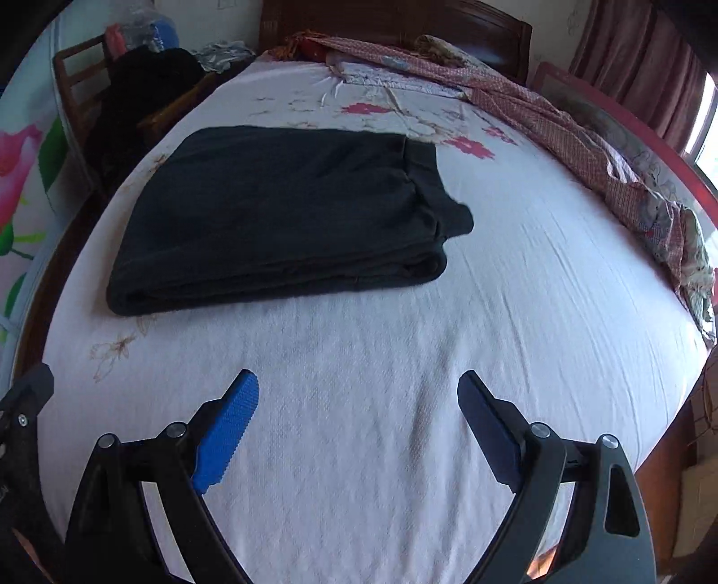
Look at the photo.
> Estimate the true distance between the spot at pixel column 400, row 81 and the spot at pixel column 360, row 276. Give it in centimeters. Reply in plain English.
Roughly 86.9 cm in a straight line.
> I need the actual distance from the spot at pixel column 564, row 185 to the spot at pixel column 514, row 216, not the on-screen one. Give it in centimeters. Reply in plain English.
About 33.8 cm, straight-line.
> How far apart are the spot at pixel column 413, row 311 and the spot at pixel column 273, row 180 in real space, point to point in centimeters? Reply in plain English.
About 16.4 cm apart.
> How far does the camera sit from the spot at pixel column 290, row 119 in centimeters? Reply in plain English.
It's roughly 41.5 cm from the lens.
